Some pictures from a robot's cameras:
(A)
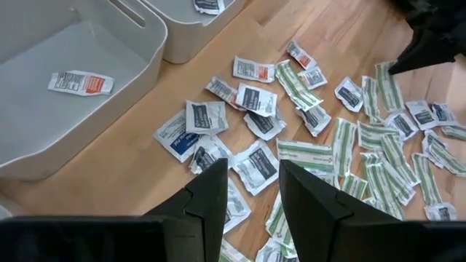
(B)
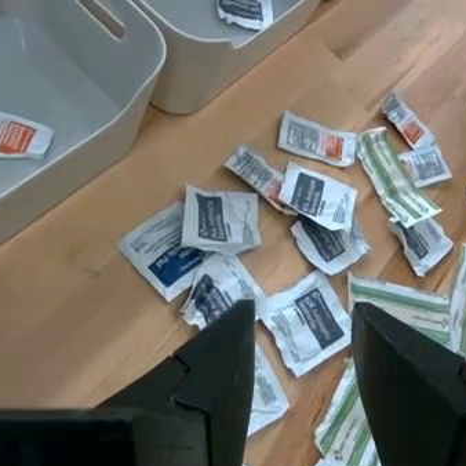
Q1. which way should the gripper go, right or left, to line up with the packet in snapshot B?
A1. right

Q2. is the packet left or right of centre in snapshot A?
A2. left

